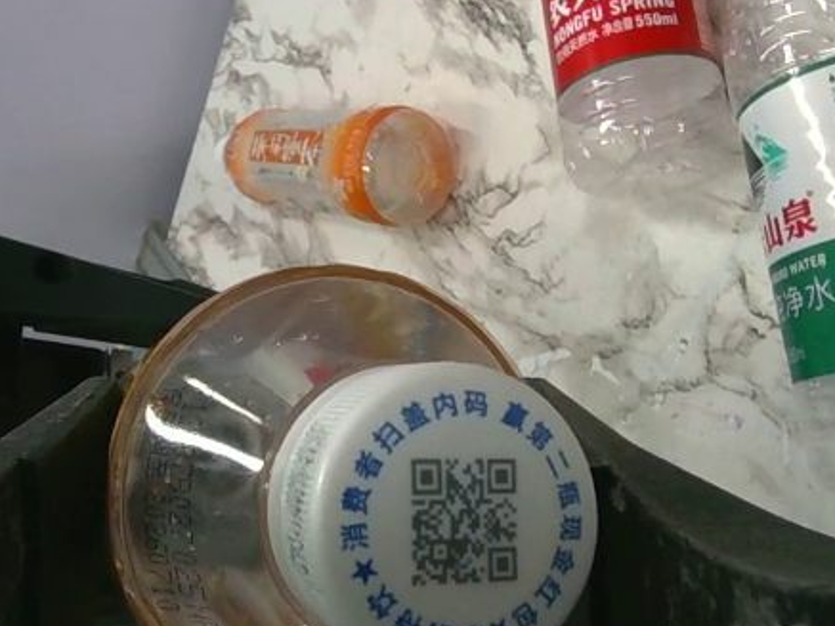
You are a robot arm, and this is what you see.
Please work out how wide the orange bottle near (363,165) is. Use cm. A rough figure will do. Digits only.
5

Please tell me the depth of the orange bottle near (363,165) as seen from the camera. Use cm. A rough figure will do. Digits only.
43

